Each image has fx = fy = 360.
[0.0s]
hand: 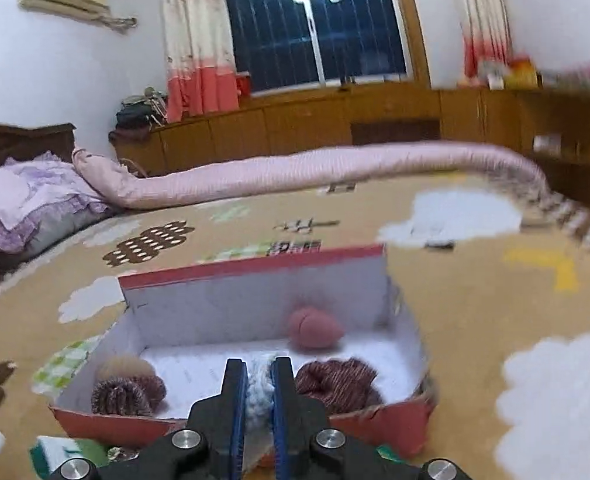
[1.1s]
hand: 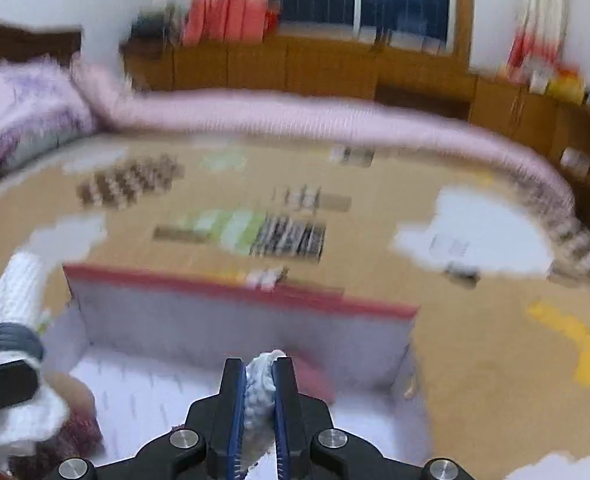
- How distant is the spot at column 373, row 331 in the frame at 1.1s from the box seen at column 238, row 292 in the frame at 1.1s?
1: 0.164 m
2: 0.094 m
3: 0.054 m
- 2
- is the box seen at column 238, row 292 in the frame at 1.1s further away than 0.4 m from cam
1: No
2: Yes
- 1
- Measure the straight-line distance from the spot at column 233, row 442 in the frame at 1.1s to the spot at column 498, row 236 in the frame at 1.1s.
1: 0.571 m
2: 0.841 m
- 1
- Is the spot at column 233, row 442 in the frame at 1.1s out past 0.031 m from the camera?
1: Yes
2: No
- 1
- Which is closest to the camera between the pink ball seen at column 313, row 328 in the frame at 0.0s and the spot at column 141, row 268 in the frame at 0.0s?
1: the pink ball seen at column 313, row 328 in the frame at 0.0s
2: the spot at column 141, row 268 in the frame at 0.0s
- 1
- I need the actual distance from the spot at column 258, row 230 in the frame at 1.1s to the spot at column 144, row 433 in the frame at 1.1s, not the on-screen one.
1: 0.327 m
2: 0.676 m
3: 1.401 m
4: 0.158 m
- 1
